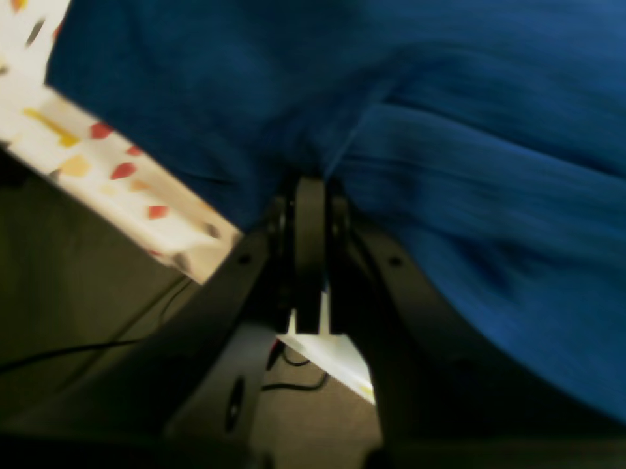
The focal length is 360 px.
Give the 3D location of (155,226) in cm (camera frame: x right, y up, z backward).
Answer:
(-7.0, 0.4, -16.0)

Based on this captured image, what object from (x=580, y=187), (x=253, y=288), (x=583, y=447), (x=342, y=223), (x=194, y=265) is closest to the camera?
(x=583, y=447)

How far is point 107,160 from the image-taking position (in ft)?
0.56

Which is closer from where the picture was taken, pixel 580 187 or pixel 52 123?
pixel 580 187

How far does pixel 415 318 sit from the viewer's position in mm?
66

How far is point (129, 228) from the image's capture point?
0.527 feet

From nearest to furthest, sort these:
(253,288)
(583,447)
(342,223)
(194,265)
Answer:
(583,447) < (253,288) < (342,223) < (194,265)

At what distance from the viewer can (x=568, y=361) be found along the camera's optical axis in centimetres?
13.2

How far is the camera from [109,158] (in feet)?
0.56

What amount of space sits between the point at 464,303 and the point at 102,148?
174 millimetres

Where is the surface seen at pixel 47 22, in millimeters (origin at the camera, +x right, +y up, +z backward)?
(-128, 102, -171)

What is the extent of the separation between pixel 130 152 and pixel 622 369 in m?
0.23

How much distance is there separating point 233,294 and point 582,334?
0.13 m

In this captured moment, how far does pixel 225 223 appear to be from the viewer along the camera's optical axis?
0.535 ft

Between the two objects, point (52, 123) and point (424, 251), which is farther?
point (52, 123)

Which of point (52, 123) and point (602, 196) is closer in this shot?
point (602, 196)

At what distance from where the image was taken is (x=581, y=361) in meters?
0.13

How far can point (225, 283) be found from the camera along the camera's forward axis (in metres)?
0.08

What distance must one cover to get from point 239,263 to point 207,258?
8.0 cm

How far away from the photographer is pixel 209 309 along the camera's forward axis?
0.225ft

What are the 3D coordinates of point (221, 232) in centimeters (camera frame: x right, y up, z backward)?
(-4.2, 0.1, -16.3)

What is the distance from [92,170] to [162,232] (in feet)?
0.15

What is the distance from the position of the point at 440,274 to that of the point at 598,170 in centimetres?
6.5
